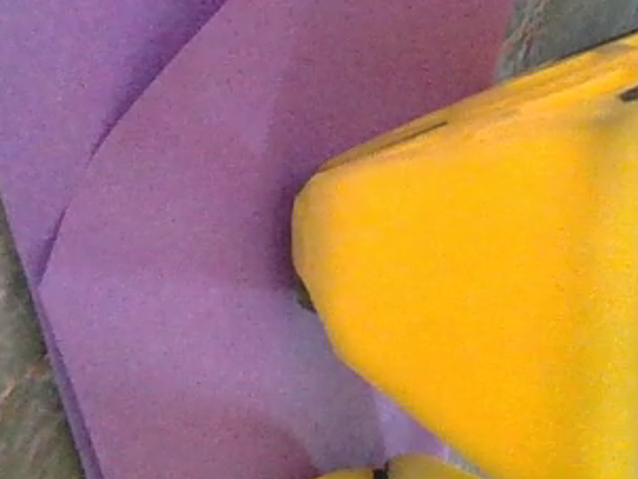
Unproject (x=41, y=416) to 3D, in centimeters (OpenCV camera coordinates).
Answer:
(-2.4, 1.5, 7.6)

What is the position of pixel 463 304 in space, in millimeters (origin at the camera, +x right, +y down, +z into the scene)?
(12, 5, 66)

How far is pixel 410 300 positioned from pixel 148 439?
0.096 feet

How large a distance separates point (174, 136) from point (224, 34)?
0.037 ft

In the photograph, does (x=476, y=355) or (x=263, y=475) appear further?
(x=263, y=475)

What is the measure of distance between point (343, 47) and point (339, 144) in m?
0.010

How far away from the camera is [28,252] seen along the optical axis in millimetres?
73

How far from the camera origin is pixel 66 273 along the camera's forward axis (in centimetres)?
7.5

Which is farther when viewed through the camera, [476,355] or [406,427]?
[406,427]

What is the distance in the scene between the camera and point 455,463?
0.103m

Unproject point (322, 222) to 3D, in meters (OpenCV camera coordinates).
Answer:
(0.000, -0.002, 0.078)

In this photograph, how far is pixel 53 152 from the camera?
7.3 cm

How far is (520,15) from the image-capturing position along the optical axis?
0.334ft

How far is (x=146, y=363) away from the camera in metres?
0.080

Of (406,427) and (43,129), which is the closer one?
(43,129)

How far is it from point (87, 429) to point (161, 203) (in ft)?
0.070

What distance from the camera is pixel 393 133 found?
0.088 meters

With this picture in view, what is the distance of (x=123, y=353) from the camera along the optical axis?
0.078 metres

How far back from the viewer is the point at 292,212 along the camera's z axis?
85mm
